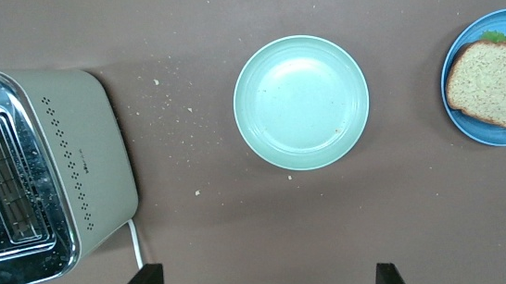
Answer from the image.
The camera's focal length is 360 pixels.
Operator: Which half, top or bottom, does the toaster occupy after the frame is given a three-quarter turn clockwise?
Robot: Bottom
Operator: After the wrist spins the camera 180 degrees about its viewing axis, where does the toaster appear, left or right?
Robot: Right
